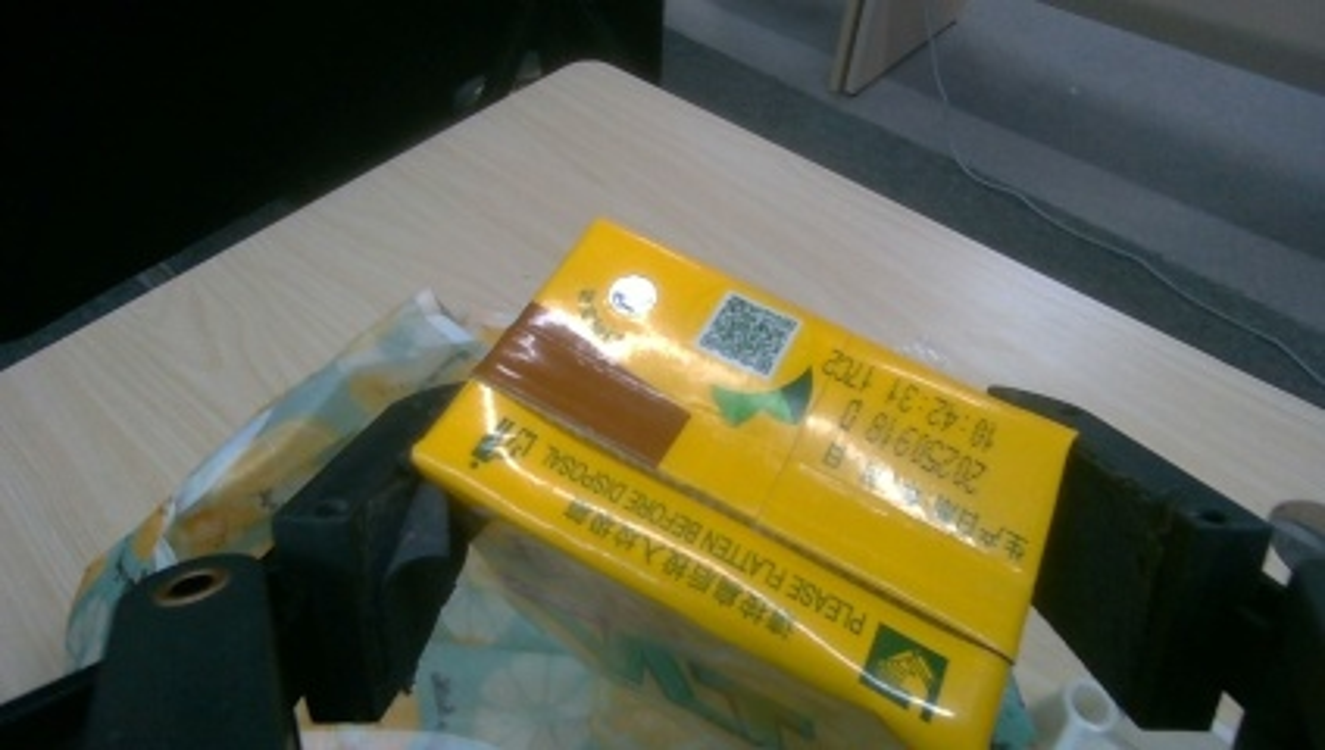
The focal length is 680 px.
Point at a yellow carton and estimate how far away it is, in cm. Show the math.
Location: (776, 476)
Edge pixels: (489, 359), (1025, 605)
Size in pixels = sqrt((1025 - 489)**2 + (605 - 359)**2) = 590 px
Real size ~ 6.1 cm
Depth = focal length * real size / size in pixels = 680 * 6.1 / 590 = 7.0 cm
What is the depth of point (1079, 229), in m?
1.333
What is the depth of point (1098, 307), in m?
0.383
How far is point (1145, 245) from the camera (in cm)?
130.7
